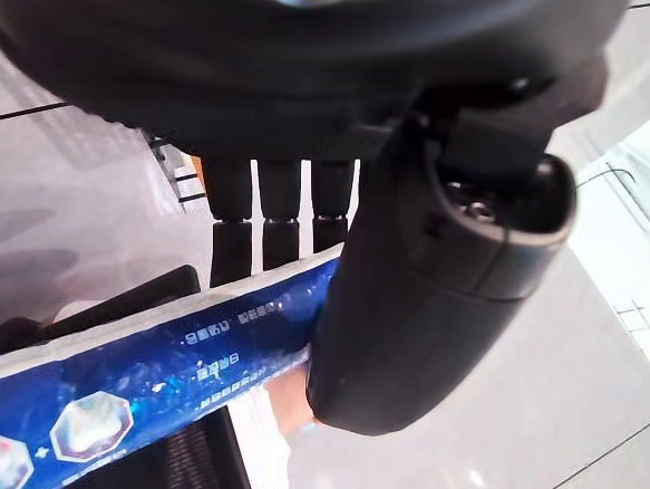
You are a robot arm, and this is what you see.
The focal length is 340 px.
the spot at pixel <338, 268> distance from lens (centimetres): 7.7
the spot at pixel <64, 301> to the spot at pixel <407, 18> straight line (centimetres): 72.9
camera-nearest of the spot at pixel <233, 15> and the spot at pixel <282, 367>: spot at pixel <233, 15>
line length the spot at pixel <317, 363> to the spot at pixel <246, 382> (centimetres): 2.2
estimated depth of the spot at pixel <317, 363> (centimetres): 9.5
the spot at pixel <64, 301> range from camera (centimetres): 58.5
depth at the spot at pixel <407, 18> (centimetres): 4.1
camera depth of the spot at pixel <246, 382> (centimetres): 9.7
